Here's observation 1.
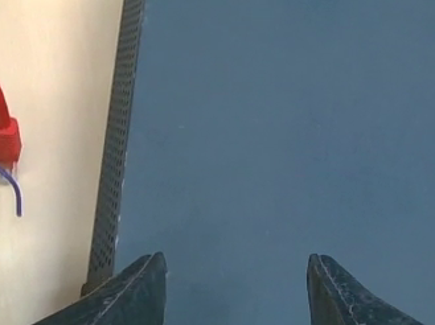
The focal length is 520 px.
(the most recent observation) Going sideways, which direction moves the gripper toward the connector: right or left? Left
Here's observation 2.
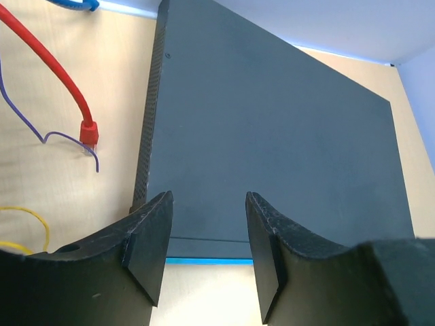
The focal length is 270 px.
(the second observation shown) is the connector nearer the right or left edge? Left
